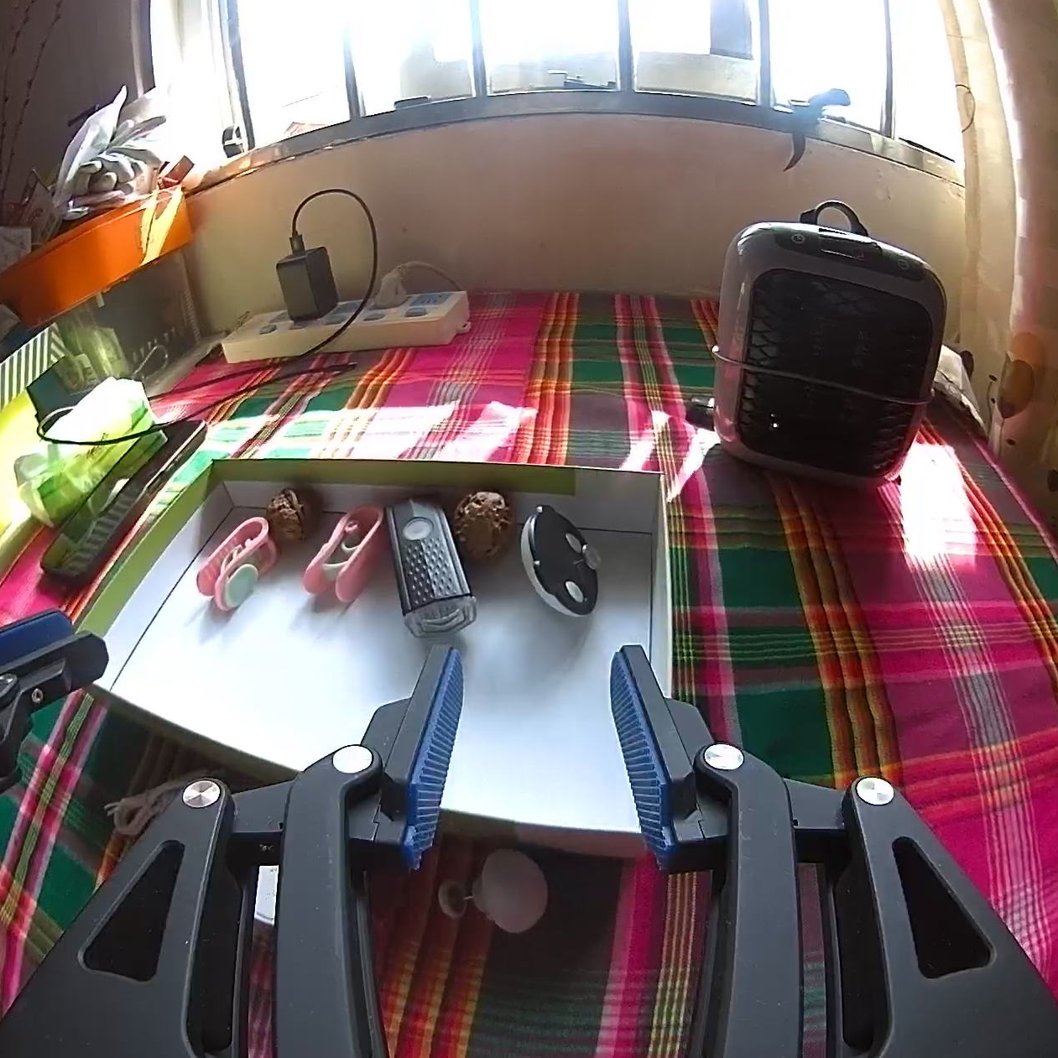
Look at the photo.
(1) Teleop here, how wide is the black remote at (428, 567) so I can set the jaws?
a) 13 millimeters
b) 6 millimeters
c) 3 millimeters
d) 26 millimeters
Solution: d
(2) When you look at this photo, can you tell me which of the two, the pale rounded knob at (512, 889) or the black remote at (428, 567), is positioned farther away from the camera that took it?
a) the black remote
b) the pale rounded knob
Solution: a
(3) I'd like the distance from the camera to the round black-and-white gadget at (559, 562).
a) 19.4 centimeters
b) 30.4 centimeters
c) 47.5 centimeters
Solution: a
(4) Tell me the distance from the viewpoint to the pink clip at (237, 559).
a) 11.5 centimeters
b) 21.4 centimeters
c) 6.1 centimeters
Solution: b
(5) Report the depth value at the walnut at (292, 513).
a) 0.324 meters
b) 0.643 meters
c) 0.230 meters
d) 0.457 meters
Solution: c
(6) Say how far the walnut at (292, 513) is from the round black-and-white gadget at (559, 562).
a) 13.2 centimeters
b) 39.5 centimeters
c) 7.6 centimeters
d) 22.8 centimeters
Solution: a
